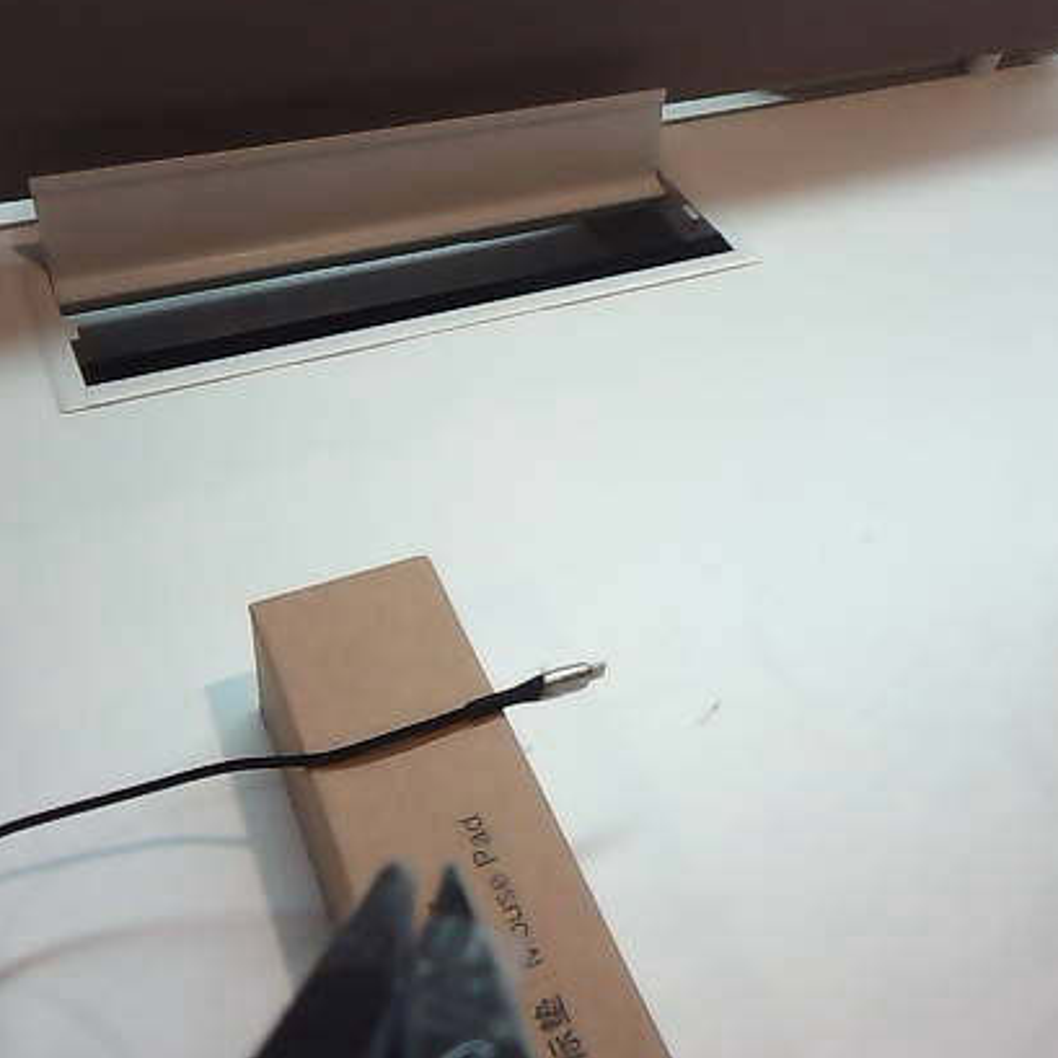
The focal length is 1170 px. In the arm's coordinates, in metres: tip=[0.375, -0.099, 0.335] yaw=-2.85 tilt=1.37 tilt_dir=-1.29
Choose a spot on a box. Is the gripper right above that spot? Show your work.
Box: at (363, 653)
Where the gripper would land: below the image
Gap right in the image ≈ -0.037 m
Gap up in the image ≈ 0.207 m
Image right, in the arm's axes = (cos(yaw), sin(yaw)) = (cos(-2.85), sin(-2.85)) = (-0.958, -0.287)
Image up, in the arm's axes = (-sin(yaw), cos(yaw)) = (0.287, -0.958)
Move = gap right · image right + gap up · image up = -0.037 · (-0.958, -0.287) + 0.207 · (0.287, -0.958) = (0.095, -0.188) m
Target = tip + move = (0.375, -0.099) + (0.095, -0.188) = (0.470, -0.287) m
Length of the move = √(0.095² + (-0.188)²) = 0.211 m
Lined up (within 0.02 m)? 0.211 ≥ 0.02, so no
